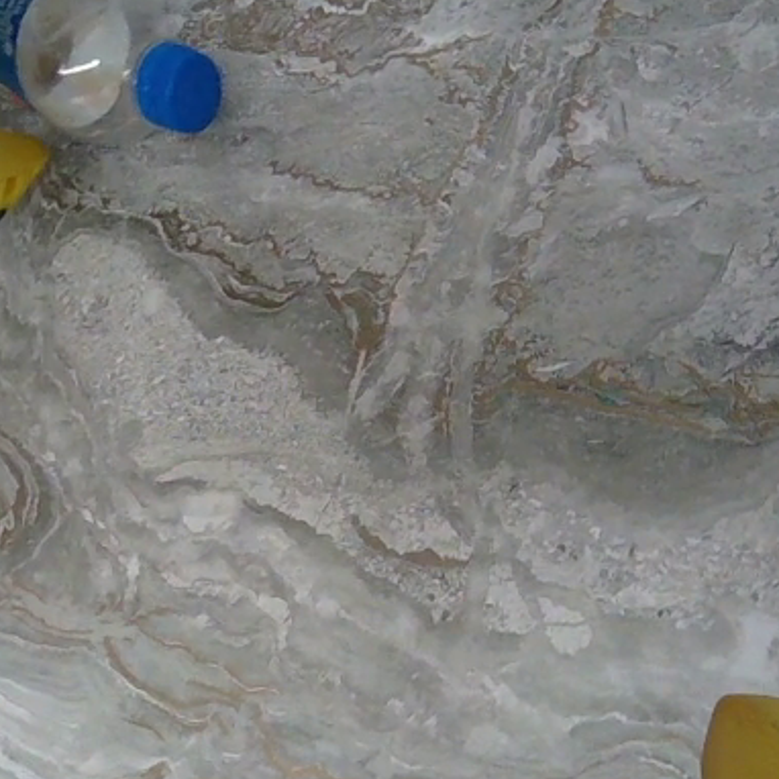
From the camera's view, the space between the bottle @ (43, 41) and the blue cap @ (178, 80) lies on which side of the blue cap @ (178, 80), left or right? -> Left.
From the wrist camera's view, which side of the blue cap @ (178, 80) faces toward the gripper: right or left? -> Right.
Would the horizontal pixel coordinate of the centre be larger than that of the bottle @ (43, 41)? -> Yes.
